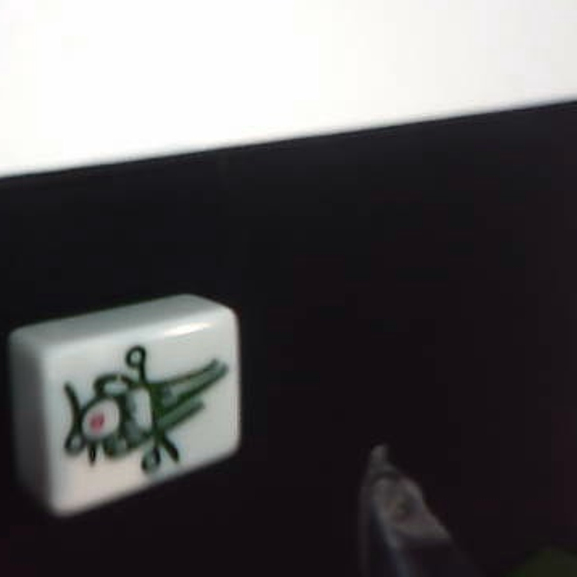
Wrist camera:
Q1. If the end effector travels 0.056 m straight along where it's pointed, does it stop short of the mahjong tile near column 128, row 402? True or false?
A1. false

Q2. Before grasping the mahjong tile near column 128, row 402, does the gripper need to go left? True or false?
A2. true

